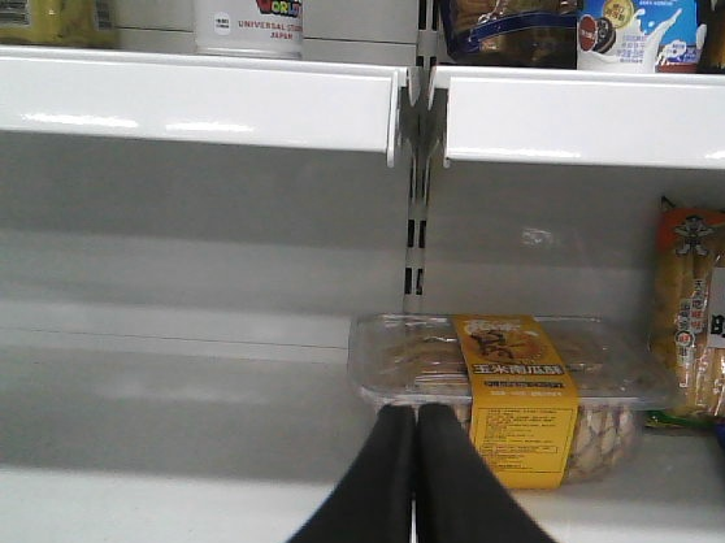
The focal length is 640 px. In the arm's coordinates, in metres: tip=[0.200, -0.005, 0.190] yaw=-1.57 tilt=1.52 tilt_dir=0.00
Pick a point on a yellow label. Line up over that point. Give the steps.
Yellow label: pixel (524, 409)
Spot straight below the gripper: below the image
Gap right in the image: about 0.086 m
Gap up in the image: about 0.266 m
Image right, in the arm's axes = (cos(yaw), sin(yaw)) = (cos(-1.57), sin(-1.57)) = (0.001, -1.000)
Image up, in the arm's axes = (-sin(yaw), cos(yaw)) = (1.000, 0.001)
Move = gap right * image right + gap up * image up = 0.086 * (0.001, -1.000) + 0.266 * (1.000, 0.001) = (0.266, -0.086) m
New position = tip + move = (0.200, -0.005) + (0.266, -0.086) = (0.466, -0.091) m
Length of the move = sqrt(0.266^2 + (-0.086)^2) = 0.280 m
Lined up to begin with (within 0.02 m)? 0.280 >= 0.02, so no
